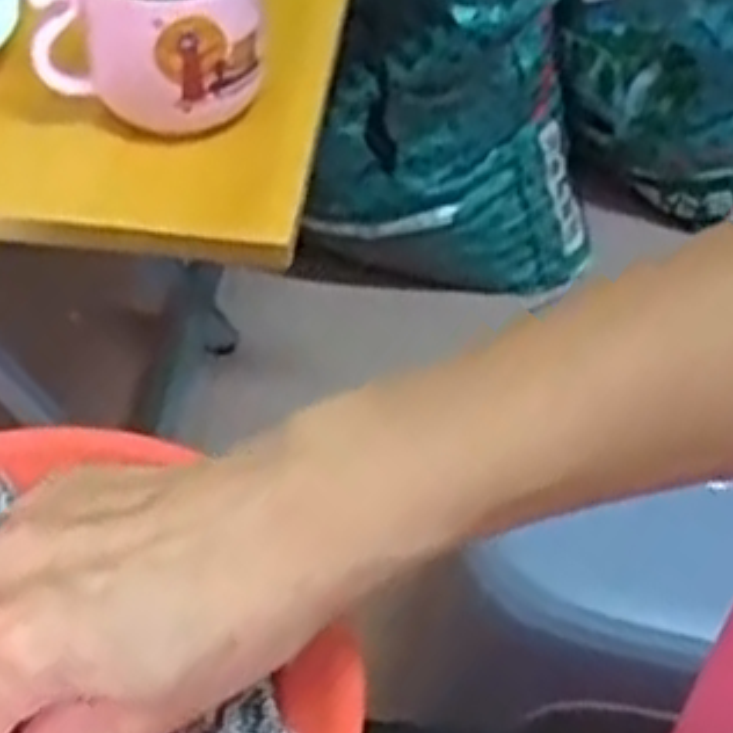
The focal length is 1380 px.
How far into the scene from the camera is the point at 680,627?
0.671 metres

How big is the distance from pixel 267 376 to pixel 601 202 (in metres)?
0.402

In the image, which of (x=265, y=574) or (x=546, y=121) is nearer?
(x=265, y=574)

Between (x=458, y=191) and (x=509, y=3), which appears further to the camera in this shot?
(x=458, y=191)

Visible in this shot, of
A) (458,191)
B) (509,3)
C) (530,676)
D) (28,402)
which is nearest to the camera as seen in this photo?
(530,676)

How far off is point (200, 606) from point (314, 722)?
0.241 feet

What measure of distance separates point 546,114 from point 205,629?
0.911m

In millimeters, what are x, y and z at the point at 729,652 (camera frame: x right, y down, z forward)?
(123, 98, 472)

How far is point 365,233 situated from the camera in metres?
1.146

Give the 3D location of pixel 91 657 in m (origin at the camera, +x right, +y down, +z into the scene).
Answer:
(-0.068, 0.072, 0.339)

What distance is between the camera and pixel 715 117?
120.0 cm

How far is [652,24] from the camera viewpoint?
1.138 meters

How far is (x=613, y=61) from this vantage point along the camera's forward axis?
117.1 centimetres

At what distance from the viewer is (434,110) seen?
108.9 cm

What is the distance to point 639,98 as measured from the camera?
1194 millimetres

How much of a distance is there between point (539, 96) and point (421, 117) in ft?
0.413

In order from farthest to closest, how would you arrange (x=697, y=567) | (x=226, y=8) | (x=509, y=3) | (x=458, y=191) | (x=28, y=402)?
(x=458, y=191), (x=509, y=3), (x=28, y=402), (x=697, y=567), (x=226, y=8)

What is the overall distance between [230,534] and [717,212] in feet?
3.275

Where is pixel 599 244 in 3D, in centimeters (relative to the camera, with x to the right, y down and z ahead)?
(22.7, -11.8, 136.0)

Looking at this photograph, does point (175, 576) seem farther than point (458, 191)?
No

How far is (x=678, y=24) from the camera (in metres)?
1.135

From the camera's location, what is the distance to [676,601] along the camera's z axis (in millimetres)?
674

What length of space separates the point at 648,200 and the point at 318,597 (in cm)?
100.6
